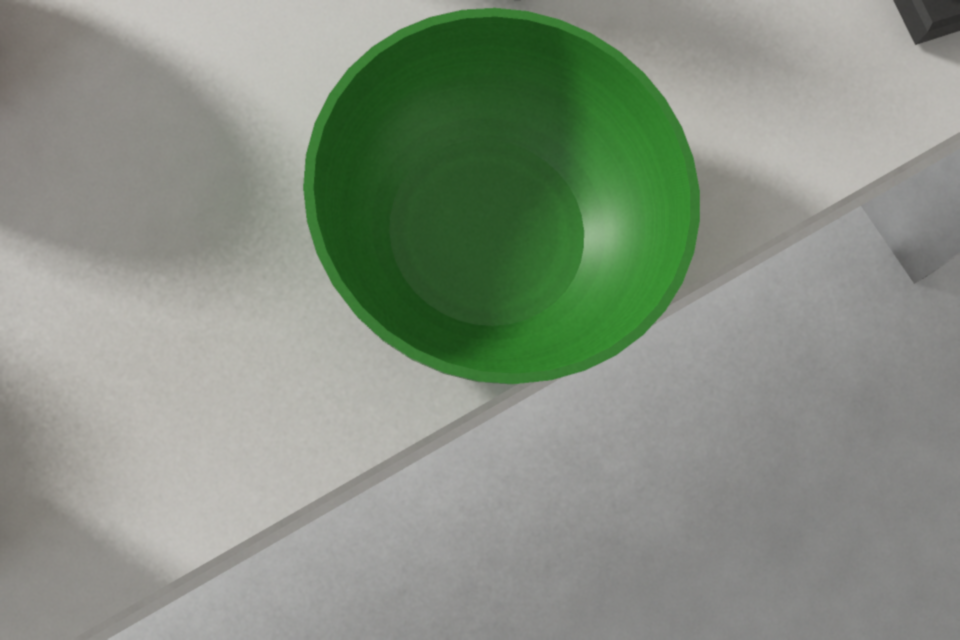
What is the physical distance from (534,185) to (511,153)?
0.013 m

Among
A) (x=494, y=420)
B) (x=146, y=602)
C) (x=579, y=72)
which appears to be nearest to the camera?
(x=146, y=602)

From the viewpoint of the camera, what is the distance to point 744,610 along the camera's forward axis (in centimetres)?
110.3

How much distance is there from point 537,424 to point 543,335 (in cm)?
69.3

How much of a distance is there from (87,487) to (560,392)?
2.430ft

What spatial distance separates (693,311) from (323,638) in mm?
399

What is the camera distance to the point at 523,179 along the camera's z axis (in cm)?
45.6

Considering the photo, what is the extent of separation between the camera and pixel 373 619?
3.489 feet

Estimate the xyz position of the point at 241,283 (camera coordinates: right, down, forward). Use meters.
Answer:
(-0.074, -0.011, 0.438)

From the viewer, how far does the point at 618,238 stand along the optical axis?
445 millimetres

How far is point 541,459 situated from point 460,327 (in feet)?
2.263

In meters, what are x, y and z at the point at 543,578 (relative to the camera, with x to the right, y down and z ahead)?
(0.049, 0.200, 1.089)

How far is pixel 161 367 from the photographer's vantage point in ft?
1.401

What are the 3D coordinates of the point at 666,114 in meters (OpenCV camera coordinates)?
(0.057, -0.062, 0.427)

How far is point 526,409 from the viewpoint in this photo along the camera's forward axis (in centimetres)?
112.5

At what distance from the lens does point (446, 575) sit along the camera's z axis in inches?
42.51

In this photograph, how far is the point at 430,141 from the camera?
452 mm

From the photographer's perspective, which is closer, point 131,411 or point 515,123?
point 131,411

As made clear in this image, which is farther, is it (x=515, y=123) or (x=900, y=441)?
(x=900, y=441)

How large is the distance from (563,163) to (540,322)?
0.055 m

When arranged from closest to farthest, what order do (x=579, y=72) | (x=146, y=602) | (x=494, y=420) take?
1. (x=146, y=602)
2. (x=579, y=72)
3. (x=494, y=420)

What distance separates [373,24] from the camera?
0.468m
